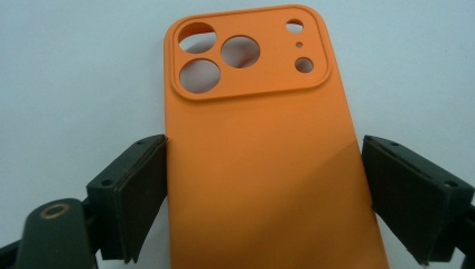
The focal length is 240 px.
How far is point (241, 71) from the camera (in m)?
0.091
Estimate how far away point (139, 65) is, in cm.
12.8
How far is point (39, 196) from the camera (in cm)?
10.6
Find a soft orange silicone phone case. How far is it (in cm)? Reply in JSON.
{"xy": [269, 198], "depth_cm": 8.0}
